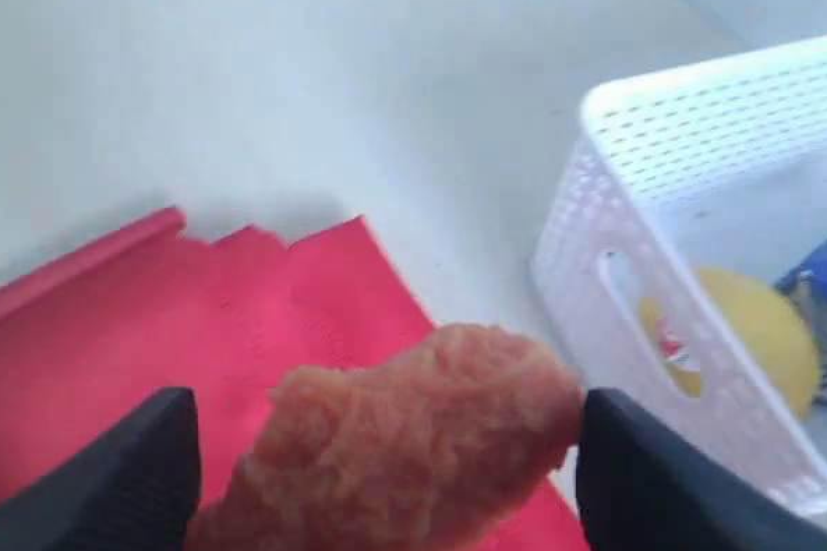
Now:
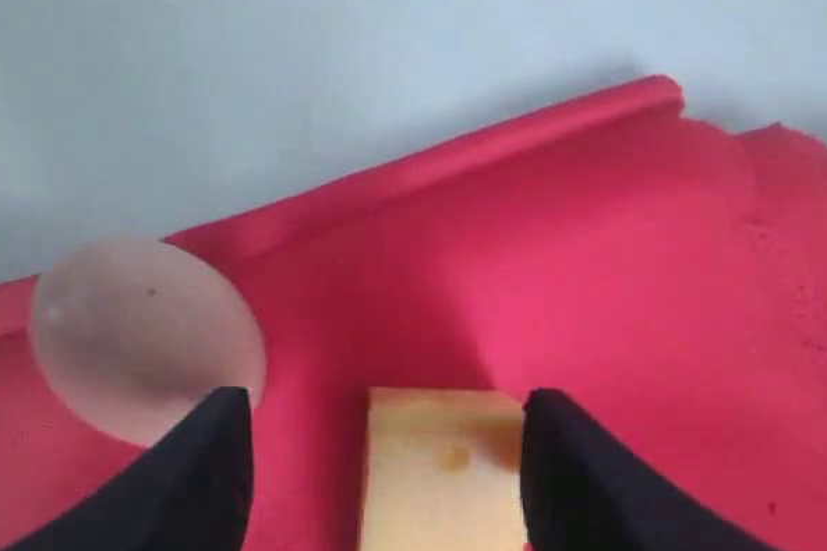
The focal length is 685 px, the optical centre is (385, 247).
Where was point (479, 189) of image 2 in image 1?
[9, 327]
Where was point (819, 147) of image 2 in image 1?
[269, 241]
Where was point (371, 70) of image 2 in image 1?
out of view
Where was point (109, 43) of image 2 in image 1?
out of view
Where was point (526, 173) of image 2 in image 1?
[51, 306]
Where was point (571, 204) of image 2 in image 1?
[82, 323]
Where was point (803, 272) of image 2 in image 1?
[259, 334]
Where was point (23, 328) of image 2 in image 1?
out of view
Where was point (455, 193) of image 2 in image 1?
out of view
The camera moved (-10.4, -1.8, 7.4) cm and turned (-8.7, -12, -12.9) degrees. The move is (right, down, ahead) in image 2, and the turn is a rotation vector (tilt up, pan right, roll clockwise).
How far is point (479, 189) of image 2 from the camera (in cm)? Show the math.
Match in image 1: (9, 327)
Lens distortion: small
Corrected for the turn = (9, 327) rotated by (8.7, 12, 12.9) degrees = (181, 157)
Disparity in x = 181 - 479 = -298 px
Pixels from centre = 181 - 385 = -204 px
Depth = (focal length × move right - pixels from centre × move ahead) / disparity = (685 × (-10.4) - (-204) × 7.4) / (-298) = (-7124 - (-1509.6)) / (-298) = -5614.4 / (-298) = 18.8 cm
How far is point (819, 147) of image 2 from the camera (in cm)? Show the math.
Match in image 1: (269, 241)
Lens distortion: small
Corrected for the turn = (269, 241) rotated by (8.7, 12, 12.9) degrees = (428, 127)
Disparity in x = 428 - 819 = -391 px
Pixels from centre = 428 - 385 = 43 px
Depth = (focal length × move right - pixels from centre × move ahead) / disparity = (685 × (-10.4) - 43 × 7.4) / (-391) = (-7124 - 318.2) / (-391) = -7442.2 / (-391) = 19.0 cm
